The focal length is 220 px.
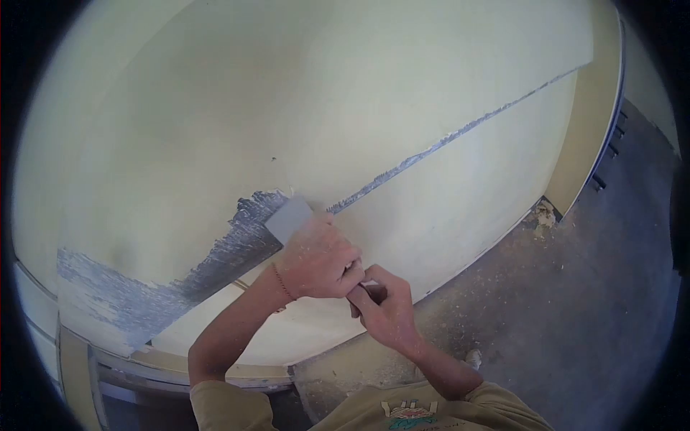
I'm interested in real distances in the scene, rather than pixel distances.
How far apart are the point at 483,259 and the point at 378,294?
133.2 centimetres

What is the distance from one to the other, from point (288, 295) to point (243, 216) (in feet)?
0.383

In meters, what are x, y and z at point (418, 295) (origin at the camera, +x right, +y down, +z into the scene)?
(0.392, 0.439, 1.187)

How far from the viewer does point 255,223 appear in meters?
0.281

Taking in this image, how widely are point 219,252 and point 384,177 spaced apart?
27.3cm

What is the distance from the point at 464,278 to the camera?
1.299 meters

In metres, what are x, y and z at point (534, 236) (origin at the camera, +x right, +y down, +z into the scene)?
(1.310, 0.121, 1.176)

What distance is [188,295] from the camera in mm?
320

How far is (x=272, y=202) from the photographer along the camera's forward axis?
0.890 feet

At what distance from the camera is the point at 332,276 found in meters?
0.241

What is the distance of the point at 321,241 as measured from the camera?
246 millimetres

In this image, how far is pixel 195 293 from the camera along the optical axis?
12.81 inches

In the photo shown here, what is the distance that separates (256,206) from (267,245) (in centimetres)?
8.1

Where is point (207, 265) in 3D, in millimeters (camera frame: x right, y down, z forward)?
(-228, 75, 294)

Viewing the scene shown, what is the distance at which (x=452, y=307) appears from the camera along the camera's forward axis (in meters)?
1.241

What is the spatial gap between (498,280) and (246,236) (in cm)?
148.7

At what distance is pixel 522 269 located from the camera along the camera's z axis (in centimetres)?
110.3
